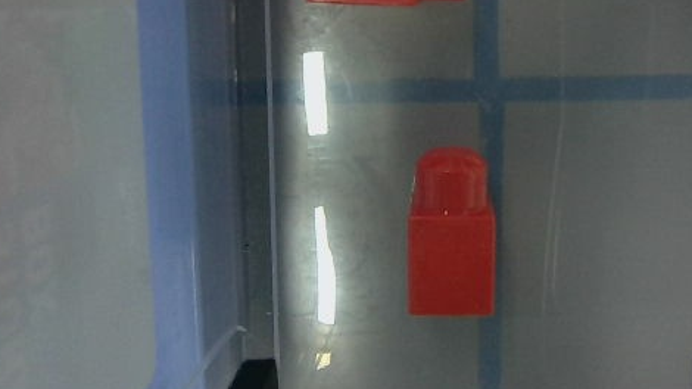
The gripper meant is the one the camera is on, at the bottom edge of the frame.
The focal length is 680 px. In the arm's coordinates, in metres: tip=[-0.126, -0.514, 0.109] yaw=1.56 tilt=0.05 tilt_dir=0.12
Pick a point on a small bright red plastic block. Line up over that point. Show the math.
Small bright red plastic block: at (452, 235)
Spot straight below the gripper: (464, 251)
Error right in the picture: about -0.004 m
Error up in the picture: about 0.006 m
Picture right, in the arm's axes = (cos(yaw), sin(yaw)) = (cos(1.56), sin(1.56)) = (0.011, 1.000)
Picture up, in the arm's axes = (-sin(yaw), cos(yaw)) = (-1.000, 0.011)
Move = error right * picture right + error up * picture up = -0.004 * (0.011, 1.000) + 0.006 * (-1.000, 0.011) = (-0.006, -0.004) m
Target = tip + move = (-0.126, -0.514) + (-0.006, -0.004) = (-0.132, -0.518) m
Length of the move = sqrt((-0.006)^2 + (-0.004)^2) = 0.007 m
Lined up before moving (within 0.02 m)? 0.007 < 0.02, so yes
